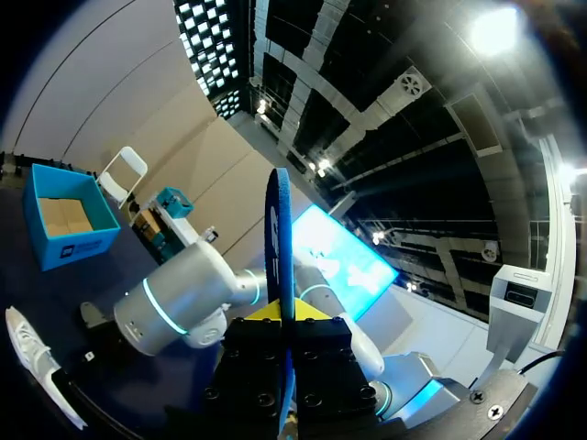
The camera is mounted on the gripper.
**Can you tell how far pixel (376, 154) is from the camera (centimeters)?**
around 469 cm

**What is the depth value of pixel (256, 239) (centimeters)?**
around 209 cm

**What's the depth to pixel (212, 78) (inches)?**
around 186 in

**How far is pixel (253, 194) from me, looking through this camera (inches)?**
around 86 in

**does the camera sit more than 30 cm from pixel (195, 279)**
no

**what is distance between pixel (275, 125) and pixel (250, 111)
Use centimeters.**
around 157 cm

